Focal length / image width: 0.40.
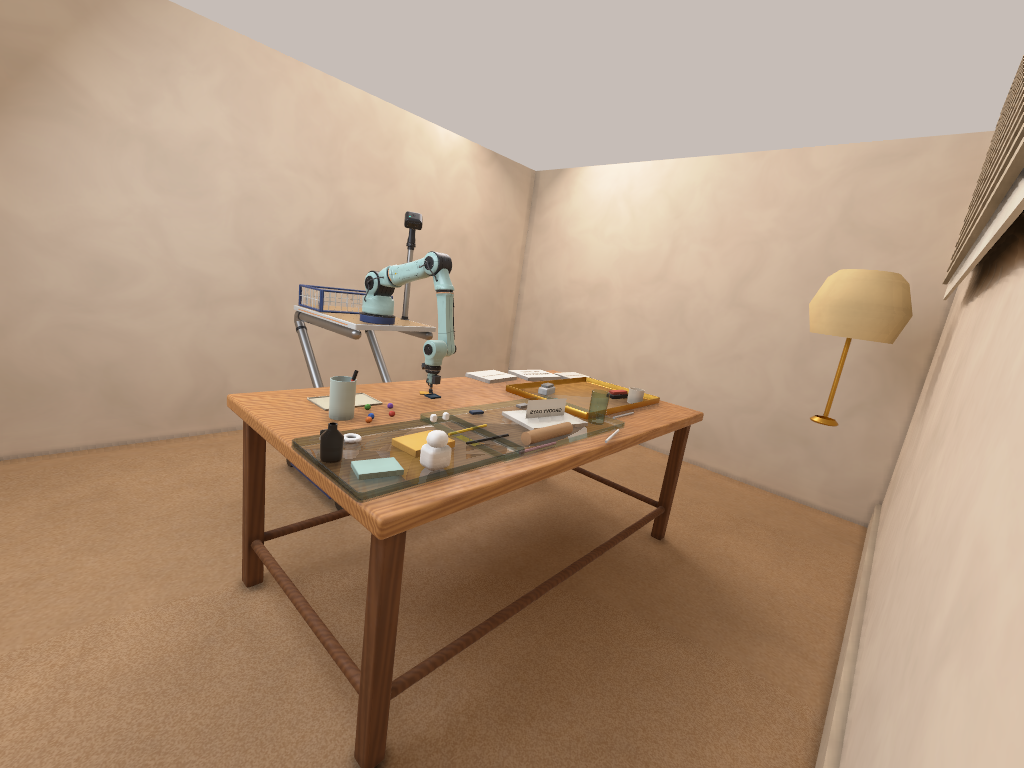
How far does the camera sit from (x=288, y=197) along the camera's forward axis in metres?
2.947

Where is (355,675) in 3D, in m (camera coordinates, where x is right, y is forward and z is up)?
(-0.409, 1.142, -0.761)

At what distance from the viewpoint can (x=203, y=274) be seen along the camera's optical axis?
2.707 meters

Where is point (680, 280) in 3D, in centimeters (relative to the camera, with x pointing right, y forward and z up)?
(140.8, 365.6, 86.5)

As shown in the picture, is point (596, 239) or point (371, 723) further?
point (596, 239)

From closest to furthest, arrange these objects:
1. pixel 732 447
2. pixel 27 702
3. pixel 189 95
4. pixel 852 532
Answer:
pixel 27 702
pixel 189 95
pixel 852 532
pixel 732 447

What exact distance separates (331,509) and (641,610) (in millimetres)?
1559

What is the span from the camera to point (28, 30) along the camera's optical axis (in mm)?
2002

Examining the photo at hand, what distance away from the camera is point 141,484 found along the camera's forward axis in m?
2.234

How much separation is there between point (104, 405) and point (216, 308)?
0.808 m

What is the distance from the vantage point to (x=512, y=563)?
6.628ft

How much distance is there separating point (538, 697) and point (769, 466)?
270.9 cm

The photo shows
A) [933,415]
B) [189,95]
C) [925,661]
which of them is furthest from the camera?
[189,95]

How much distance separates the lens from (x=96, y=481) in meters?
2.204

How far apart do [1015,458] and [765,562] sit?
83.02 inches

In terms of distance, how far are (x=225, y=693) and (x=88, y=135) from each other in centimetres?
269.9

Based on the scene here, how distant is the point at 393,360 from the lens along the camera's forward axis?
152.36 inches

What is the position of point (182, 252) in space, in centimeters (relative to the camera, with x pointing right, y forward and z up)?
(-196.2, 260.5, 78.3)

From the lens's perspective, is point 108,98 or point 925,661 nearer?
point 925,661

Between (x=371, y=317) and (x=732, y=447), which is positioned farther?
(x=732, y=447)

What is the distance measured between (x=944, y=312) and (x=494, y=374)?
272.6 centimetres

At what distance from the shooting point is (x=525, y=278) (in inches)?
187.86

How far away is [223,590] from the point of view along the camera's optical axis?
162.0 centimetres
